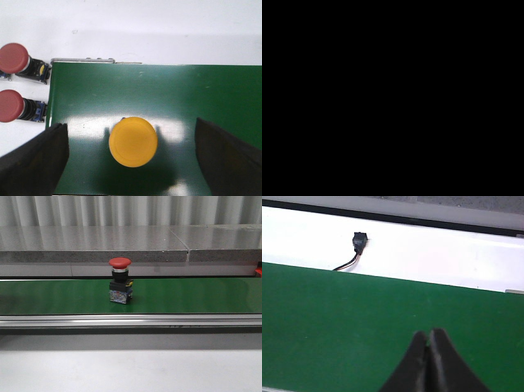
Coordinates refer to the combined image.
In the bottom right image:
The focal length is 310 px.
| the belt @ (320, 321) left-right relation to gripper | left |
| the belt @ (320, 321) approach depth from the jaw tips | 200mm |
